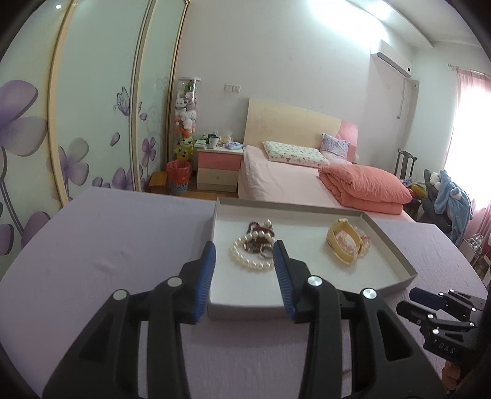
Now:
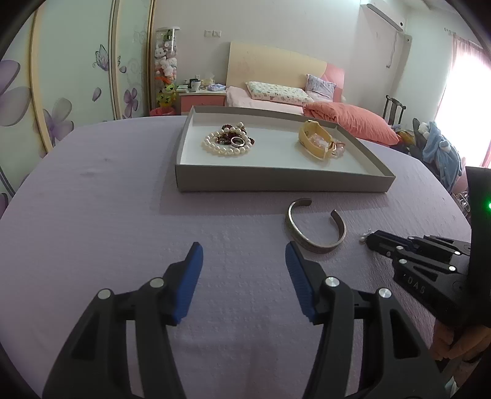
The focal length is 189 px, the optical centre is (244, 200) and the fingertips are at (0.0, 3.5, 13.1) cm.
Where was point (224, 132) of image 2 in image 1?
[252, 236]
